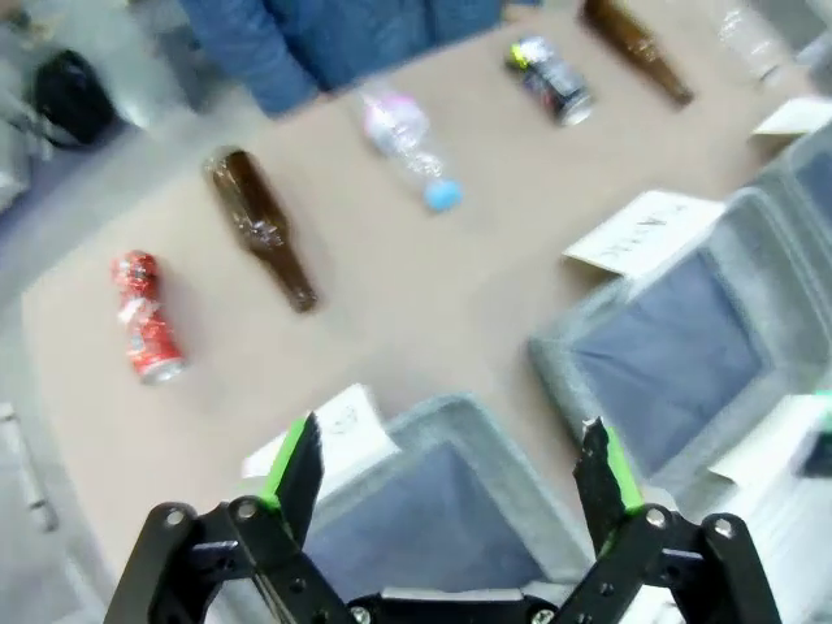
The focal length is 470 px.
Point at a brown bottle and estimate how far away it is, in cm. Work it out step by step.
Position in the image: (250, 204)
Endpoints: (242, 244), (286, 221)
Size in pixels = √((286 - 242)² + (244 - 221)²) = 50 px
True size ≈ 4.8 cm
Distance from the camera = focal length × true size / size in pixels = 470 × 4.8 / 50 = 45.1 cm
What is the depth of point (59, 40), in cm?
92.6
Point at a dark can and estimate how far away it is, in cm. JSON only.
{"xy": [547, 74], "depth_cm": 45.9}
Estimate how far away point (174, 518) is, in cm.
8.9
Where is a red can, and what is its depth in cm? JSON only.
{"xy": [154, 354], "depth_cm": 39.8}
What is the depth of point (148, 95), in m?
1.395
